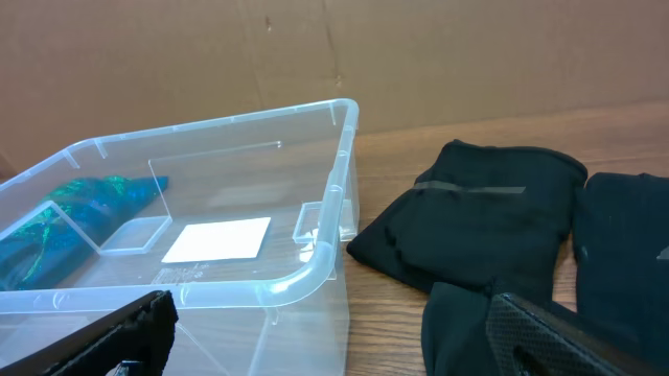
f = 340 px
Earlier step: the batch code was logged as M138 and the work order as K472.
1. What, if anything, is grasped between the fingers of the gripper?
Nothing
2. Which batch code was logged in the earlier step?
M138
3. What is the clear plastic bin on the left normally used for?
Storing items
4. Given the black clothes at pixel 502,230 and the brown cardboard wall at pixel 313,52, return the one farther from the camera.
the brown cardboard wall
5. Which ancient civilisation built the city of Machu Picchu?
The Inca
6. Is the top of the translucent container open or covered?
Open
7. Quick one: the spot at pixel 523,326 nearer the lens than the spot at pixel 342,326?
yes
